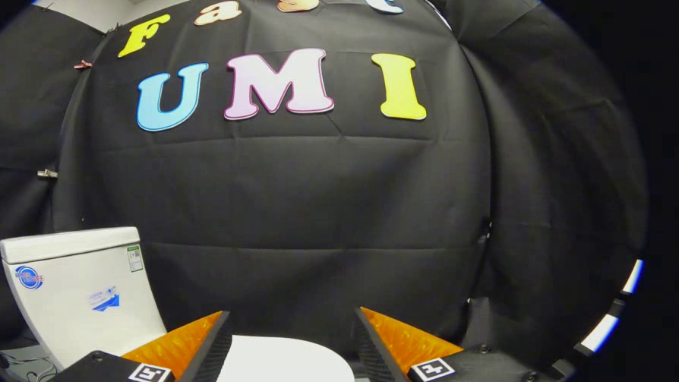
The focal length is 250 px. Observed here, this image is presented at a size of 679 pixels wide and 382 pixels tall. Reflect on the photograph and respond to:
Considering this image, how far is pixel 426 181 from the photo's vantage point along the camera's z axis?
2.586 feet

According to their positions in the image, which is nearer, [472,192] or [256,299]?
[256,299]

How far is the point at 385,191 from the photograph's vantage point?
0.77 meters

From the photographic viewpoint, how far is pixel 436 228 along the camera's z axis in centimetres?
78.1

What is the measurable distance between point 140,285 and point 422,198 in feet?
2.80

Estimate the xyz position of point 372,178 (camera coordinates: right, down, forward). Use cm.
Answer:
(10.4, -4.4, 77.0)

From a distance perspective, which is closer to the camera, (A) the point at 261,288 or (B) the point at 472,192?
(A) the point at 261,288

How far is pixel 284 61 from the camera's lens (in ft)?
2.54

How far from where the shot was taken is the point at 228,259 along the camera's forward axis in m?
0.70

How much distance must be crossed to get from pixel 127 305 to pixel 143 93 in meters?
0.91

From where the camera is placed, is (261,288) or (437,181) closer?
(261,288)

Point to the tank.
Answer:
(80,292)

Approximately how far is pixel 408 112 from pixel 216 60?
743 millimetres

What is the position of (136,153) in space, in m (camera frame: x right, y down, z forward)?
(-0.726, -0.183, 0.679)

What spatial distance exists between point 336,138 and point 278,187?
9.97 inches

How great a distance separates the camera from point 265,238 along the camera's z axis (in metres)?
0.72

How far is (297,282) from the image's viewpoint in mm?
718

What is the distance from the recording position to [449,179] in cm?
79.7
